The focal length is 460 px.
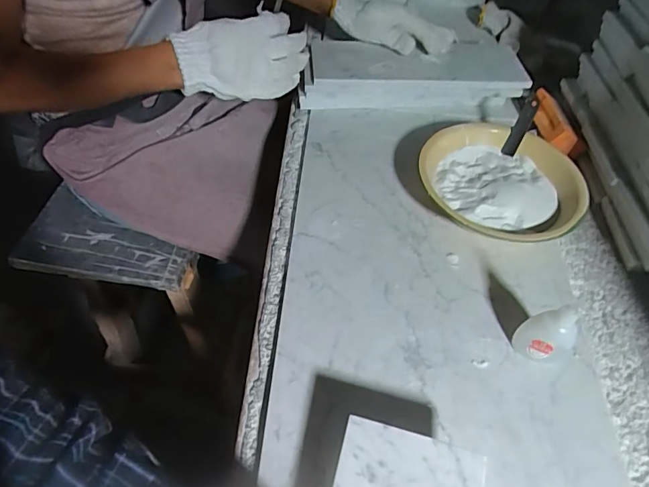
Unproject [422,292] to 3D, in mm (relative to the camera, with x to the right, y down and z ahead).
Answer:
(101, 51, 478)

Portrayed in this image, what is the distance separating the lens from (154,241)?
69.1 centimetres

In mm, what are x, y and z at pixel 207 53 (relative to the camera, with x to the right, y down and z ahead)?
(-133, -215, 526)

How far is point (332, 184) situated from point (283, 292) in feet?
0.527

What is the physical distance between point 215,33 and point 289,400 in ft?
1.307

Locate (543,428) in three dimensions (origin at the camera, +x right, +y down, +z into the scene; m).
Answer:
(0.191, 0.161, 0.404)

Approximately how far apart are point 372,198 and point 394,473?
0.312 m

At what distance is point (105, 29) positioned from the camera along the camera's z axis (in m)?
0.554

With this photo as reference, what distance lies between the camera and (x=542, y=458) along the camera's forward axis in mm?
389

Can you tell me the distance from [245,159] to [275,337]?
344 mm

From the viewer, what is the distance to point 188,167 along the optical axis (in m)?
0.649

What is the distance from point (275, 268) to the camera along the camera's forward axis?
1.648 feet

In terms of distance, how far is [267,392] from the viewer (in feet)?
1.358

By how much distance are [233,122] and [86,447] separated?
521 mm

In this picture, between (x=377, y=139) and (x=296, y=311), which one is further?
(x=377, y=139)

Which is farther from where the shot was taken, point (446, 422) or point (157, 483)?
point (446, 422)

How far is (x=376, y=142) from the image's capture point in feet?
2.032

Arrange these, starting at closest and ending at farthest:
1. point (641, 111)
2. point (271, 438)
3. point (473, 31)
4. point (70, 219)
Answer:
point (271, 438) < point (641, 111) < point (70, 219) < point (473, 31)

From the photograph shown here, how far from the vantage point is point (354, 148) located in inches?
24.06

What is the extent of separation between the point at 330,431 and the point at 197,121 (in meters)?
0.484

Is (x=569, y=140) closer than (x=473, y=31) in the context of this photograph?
Yes

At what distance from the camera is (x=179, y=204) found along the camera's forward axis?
2.107 feet

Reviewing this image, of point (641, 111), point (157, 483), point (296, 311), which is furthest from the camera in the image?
point (641, 111)
